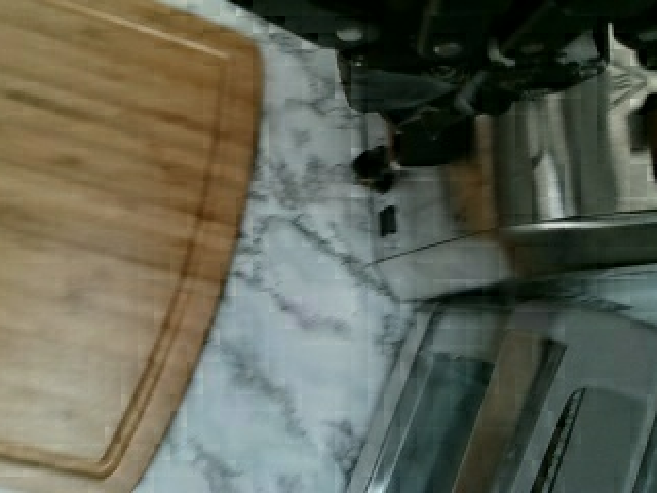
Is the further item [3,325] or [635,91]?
[3,325]

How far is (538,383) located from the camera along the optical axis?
0.204m

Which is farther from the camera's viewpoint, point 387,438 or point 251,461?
point 251,461

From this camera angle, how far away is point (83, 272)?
36.5 centimetres

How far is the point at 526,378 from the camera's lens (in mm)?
206

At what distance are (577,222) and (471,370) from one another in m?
0.124

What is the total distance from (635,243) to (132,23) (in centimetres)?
30.9

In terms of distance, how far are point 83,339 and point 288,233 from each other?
0.142 metres

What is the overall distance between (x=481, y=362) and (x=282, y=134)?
197 mm

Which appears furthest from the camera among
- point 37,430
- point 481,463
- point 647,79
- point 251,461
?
point 251,461

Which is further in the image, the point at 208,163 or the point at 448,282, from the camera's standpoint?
the point at 208,163

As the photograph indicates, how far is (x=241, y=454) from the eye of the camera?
1.276 ft

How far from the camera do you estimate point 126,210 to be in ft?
1.230

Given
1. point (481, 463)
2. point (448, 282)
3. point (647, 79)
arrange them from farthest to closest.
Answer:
1. point (448, 282)
2. point (647, 79)
3. point (481, 463)

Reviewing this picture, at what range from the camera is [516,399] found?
20.5cm

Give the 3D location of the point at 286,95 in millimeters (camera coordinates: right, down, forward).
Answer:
(-28, -102, 425)

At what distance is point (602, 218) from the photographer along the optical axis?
0.871 feet

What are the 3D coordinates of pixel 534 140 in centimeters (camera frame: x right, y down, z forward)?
(8.6, -4.4, 26.8)

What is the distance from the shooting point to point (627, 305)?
0.468 metres

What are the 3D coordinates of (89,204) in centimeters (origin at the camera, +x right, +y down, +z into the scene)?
(-14.2, -2.5, 37.0)

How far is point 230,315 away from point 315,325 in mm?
55

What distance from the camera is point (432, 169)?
1.034 ft

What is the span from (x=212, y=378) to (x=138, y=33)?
21.9 centimetres
